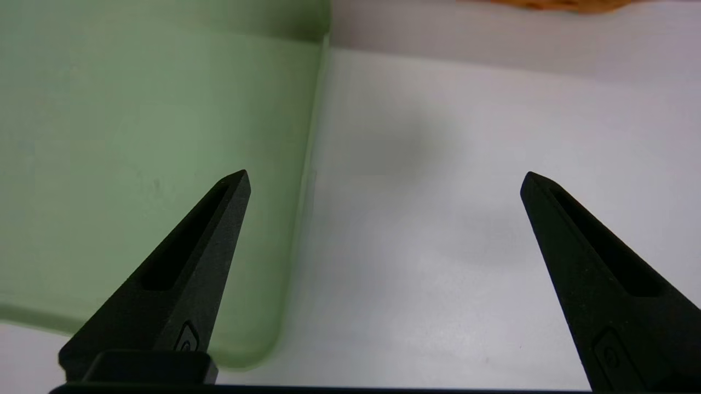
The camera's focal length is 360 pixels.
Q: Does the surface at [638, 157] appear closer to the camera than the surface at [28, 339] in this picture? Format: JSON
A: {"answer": true}
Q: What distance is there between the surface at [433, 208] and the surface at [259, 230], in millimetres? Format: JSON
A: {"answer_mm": 119}
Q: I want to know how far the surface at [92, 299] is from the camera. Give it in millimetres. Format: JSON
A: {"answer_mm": 257}
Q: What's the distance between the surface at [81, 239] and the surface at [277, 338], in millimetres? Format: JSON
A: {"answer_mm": 161}
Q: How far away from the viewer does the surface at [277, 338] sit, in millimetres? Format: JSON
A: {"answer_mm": 246}
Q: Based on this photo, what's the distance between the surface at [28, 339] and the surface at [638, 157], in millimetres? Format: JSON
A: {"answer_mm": 447}
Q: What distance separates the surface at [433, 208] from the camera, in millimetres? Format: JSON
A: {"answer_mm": 236}
